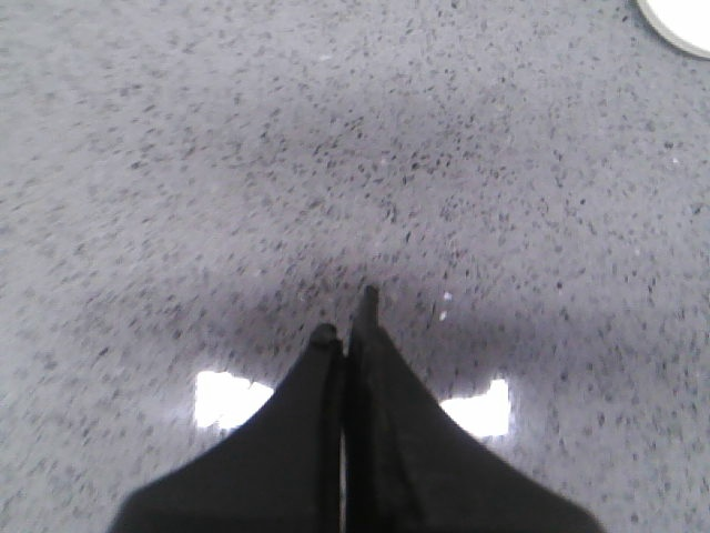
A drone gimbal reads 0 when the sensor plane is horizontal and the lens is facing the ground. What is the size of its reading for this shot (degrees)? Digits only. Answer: 3
